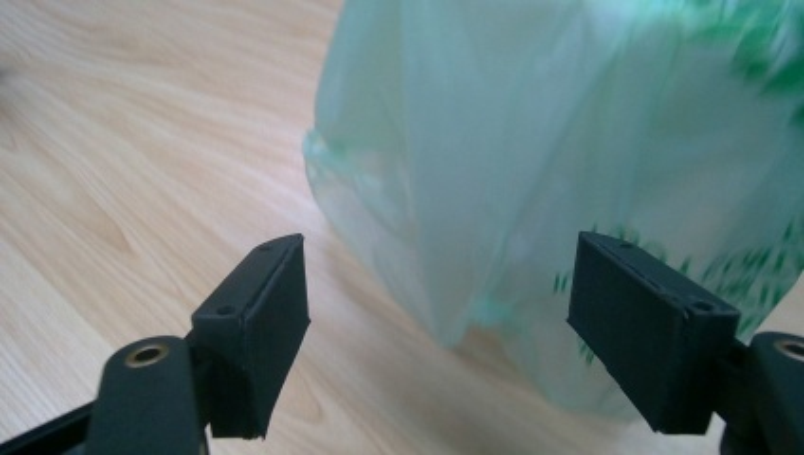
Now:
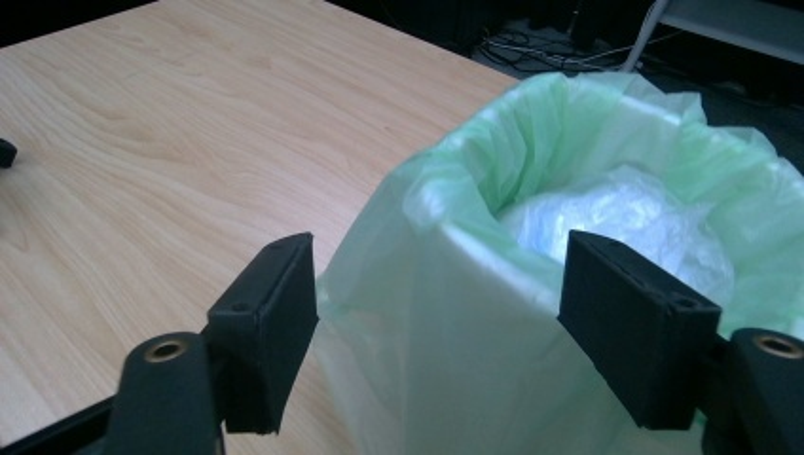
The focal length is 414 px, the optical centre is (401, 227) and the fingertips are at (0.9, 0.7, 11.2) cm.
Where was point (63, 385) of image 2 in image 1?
[64, 265]
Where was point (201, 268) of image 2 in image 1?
[194, 155]
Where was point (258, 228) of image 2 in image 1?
[251, 117]
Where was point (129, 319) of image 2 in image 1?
[125, 205]
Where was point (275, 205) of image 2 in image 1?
[267, 97]
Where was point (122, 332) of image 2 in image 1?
[118, 217]
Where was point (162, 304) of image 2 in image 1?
[156, 189]
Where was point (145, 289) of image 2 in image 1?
[138, 177]
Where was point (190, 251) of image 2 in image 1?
[182, 141]
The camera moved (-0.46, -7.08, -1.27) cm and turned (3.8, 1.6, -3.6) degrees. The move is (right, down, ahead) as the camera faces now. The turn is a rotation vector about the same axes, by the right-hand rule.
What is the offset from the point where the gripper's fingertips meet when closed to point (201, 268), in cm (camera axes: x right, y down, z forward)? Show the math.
Same point in image 1: (194, 155)
Lens distortion: small
With the camera's turn undone = (194, 155) rotated by (-3.8, -1.6, 3.6) degrees = (186, 169)
Disparity in y = 169 - 268 = -99 px
Pixels from centre = 169 - 227 = -58 px
Depth = (focal length · move down - pixels from centre · move ahead) / disparity = (414 · (-7.08) - (-58) · (-1.27)) / (-99) = (-2931.12 - 73.66) / (-99) = -3004.78 / (-99) = 30.4 cm
Right of the camera = (x - centre x) · depth / focal length = (201 - 401) · 30.4 / 414 = -14.7 cm
Down from the camera = (y - centre y) · depth / focal length = (268 - 227) · 30.4 / 414 = 3.0 cm
Offset = (right, down, depth) - fingertips = (-14.7, 3.0, 30.4) - (0.9, 0.7, 11.2) = (-15.6, 2.3, 19.2) cm
Would closing now pinch that exact spot? no
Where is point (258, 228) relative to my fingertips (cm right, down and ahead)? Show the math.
Same point in image 1: (251, 117)
Lens distortion: small
With the camera's turn undone = (251, 117) rotated by (-3.8, -1.6, 3.6) degrees = (247, 136)
Disparity in y = 136 - 228 = -92 px
Pixels from centre = 136 - 227 = -91 px
Depth = (focal length · move down - pixels from centre · move ahead) / disparity = (414 · (-7.08) - (-91) · (-1.27)) / (-92) = (-2931.12 - 115.57) / (-92) = -3046.69 / (-92) = 33.1 cm
Right of the camera = (x - centre x) · depth / focal length = (258 - 401) · 33.1 / 414 = -11.4 cm
Down from the camera = (y - centre y) · depth / focal length = (228 - 227) · 33.1 / 414 = 0.1 cm
Offset = (right, down, depth) - fingertips = (-11.4, 0.1, 33.1) - (0.9, 0.7, 11.2) = (-12.3, -0.6, 21.9) cm
Would closing now pinch that exact spot? no
